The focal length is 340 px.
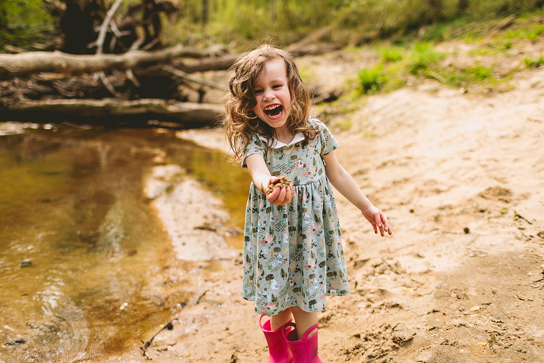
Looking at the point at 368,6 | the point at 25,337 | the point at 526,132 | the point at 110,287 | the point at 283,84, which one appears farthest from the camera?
the point at 368,6

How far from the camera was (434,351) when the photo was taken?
1762 millimetres

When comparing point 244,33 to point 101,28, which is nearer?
point 101,28

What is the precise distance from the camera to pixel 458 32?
7.58 m

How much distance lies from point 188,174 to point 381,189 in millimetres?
2891

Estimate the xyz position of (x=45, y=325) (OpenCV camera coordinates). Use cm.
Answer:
(-150, 96, 223)

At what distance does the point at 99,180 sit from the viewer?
4.87 metres

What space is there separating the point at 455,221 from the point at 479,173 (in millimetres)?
827

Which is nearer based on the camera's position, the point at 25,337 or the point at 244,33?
the point at 25,337

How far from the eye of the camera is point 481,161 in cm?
356

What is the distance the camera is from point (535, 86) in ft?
14.5

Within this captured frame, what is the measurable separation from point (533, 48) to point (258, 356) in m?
6.13

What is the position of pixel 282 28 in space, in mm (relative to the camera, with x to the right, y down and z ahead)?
(465, -6822, 15031)

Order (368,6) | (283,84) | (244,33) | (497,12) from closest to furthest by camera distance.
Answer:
(283,84)
(497,12)
(368,6)
(244,33)

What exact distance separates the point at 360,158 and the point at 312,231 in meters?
3.52

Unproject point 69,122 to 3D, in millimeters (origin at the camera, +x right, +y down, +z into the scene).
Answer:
(-4927, -1440, 8180)

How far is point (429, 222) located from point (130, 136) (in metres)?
6.62

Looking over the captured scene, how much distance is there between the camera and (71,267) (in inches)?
113

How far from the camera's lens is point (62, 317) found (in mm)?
2314

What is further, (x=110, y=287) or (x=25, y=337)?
(x=110, y=287)

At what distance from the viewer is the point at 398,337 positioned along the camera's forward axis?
193 cm

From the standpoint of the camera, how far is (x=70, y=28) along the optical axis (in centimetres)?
862

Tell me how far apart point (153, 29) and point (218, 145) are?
452 cm
